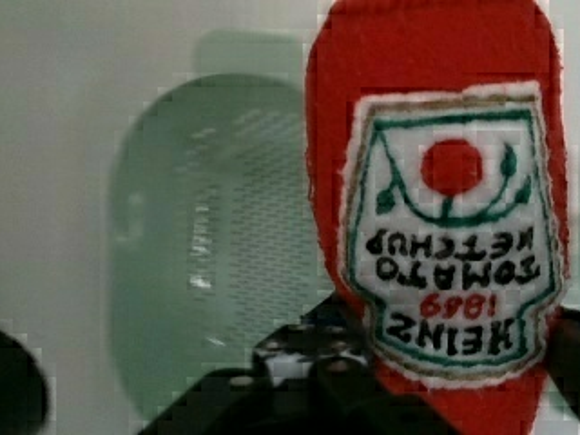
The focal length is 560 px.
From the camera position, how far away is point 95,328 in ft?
1.24

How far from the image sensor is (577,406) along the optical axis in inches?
5.27

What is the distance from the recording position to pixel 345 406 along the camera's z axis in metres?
0.09

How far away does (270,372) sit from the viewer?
0.365 feet

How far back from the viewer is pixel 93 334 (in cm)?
37.8

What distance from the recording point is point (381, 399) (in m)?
0.09

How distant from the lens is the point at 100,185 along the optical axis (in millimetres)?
377

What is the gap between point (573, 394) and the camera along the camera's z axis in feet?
0.44

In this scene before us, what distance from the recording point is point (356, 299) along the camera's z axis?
0.15m
